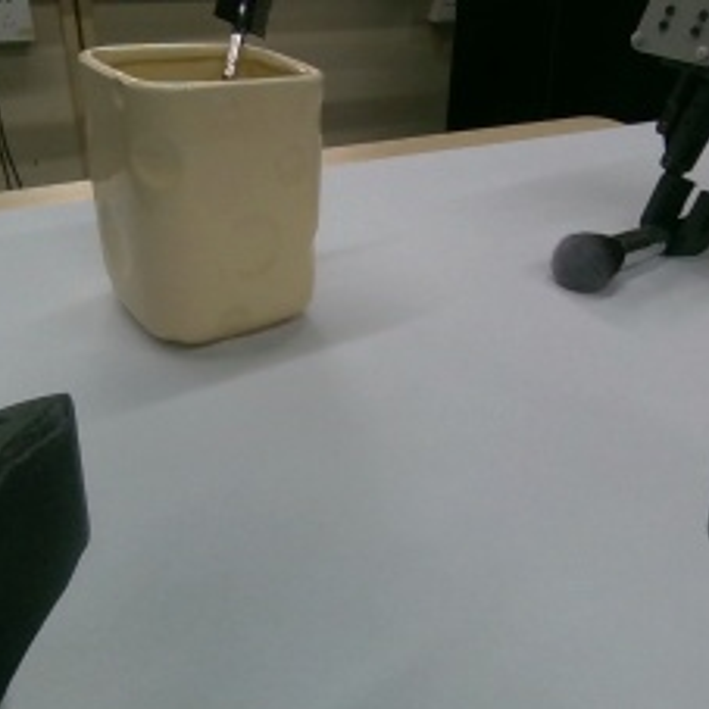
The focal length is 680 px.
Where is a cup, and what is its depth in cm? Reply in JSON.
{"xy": [204, 188], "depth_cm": 25.3}
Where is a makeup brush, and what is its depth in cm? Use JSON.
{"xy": [607, 251], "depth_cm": 34.9}
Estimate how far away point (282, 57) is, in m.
0.287
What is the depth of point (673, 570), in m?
0.210
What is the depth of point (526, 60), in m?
1.474
